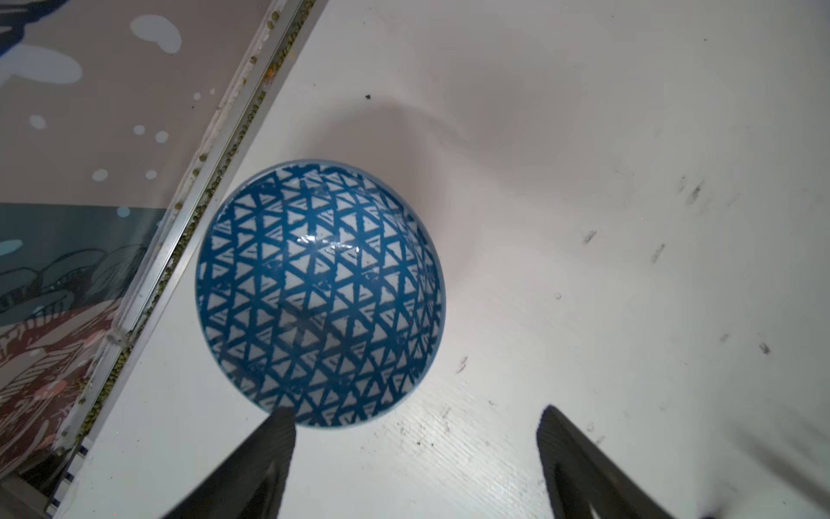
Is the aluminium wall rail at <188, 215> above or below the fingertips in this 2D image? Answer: above
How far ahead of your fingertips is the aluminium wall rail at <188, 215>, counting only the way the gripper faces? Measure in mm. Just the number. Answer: 174
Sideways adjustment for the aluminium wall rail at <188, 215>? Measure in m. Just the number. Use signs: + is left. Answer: 0.186
